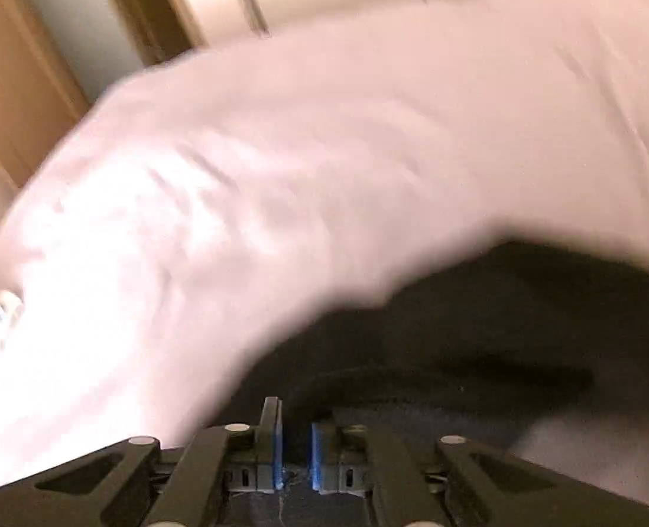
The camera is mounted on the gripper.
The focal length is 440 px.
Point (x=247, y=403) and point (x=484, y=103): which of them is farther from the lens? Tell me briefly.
Point (x=484, y=103) sits farther back.

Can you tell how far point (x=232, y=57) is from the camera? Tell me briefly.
Close to 0.973 m.

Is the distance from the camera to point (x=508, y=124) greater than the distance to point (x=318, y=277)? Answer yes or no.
yes

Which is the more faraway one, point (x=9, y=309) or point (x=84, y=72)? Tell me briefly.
Point (x=84, y=72) is more distant.

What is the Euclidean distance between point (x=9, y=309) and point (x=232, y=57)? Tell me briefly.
Looks like 0.767 m.

